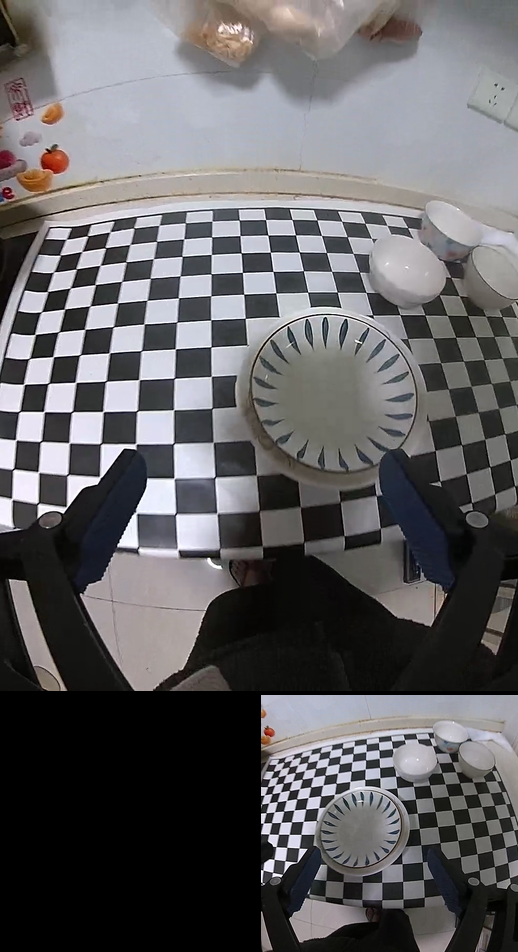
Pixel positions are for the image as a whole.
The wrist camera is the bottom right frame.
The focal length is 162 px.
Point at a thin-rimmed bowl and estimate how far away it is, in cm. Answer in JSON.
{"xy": [475, 758], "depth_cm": 38.4}
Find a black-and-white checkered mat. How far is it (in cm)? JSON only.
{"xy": [453, 815], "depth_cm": 35.8}
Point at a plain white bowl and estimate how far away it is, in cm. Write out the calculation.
Position in the image: (414, 762)
Endpoints: (393, 753), (434, 769)
Span in the image = √((434 - 393)² + (769 - 753)²) = 44 px
Actual span ≈ 11.6 cm
Distance from the camera = focal length × actual span / span in the image = 162 × 11.6 / 44 = 42.7 cm
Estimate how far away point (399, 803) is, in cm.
35.0
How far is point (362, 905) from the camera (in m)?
0.303
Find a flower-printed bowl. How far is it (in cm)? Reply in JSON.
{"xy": [450, 734], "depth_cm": 42.2}
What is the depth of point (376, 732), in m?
0.548
